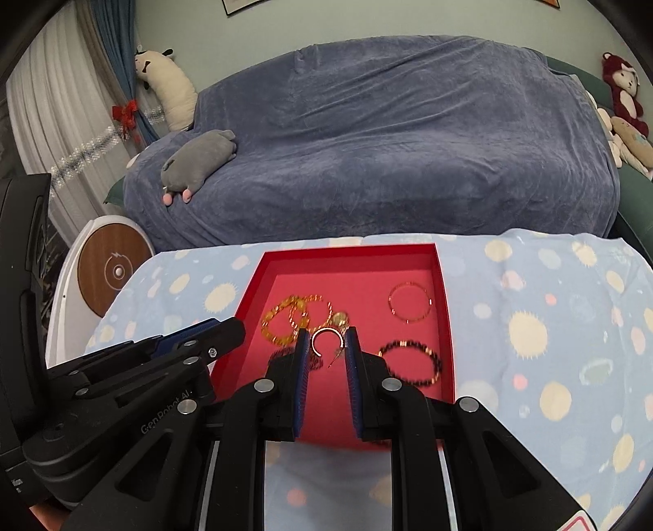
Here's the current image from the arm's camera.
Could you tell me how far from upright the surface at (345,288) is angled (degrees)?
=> Roughly 87 degrees.
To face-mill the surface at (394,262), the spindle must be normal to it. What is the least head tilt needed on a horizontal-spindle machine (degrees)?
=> Roughly 4 degrees.
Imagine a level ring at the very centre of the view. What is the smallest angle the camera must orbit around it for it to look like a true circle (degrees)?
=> Roughly 49 degrees.
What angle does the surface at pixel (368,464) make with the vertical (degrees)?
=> Roughly 90 degrees.
